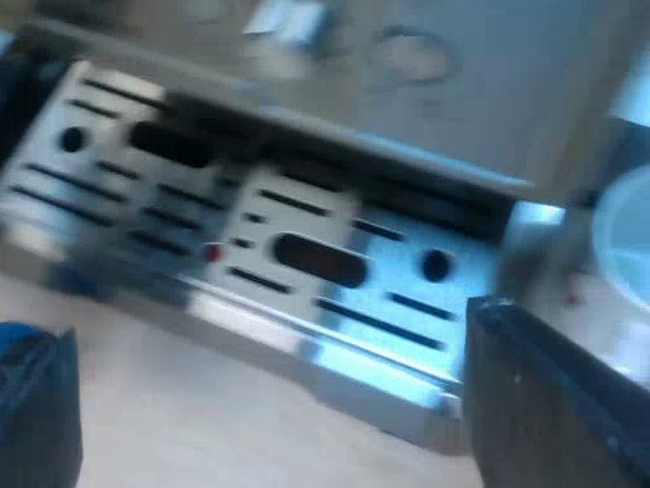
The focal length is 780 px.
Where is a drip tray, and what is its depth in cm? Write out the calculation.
Location: (332, 272)
Opposite edges: (213, 345), (285, 135)
Size in pixels = √((285 − 213)² + (345 − 135)²) = 222 px
Physical size ≈ 12.4 cm
Depth = focal length × physical size / size in pixels = 780 × 12.4 / 222 = 43.6 cm
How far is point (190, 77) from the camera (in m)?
0.249
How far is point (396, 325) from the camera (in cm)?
38.4
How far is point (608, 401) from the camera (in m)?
0.082
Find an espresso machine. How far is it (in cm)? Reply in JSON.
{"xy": [339, 82], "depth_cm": 21.9}
